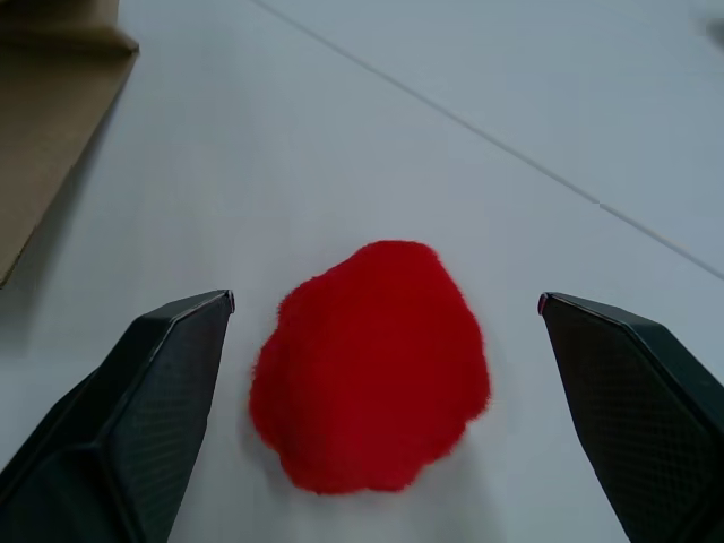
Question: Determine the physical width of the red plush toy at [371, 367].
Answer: The width across the red plush toy at [371, 367] works out to 70 millimeters.

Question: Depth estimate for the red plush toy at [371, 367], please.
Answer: The red plush toy at [371, 367] lies at roughly 109 millimeters from the camera.

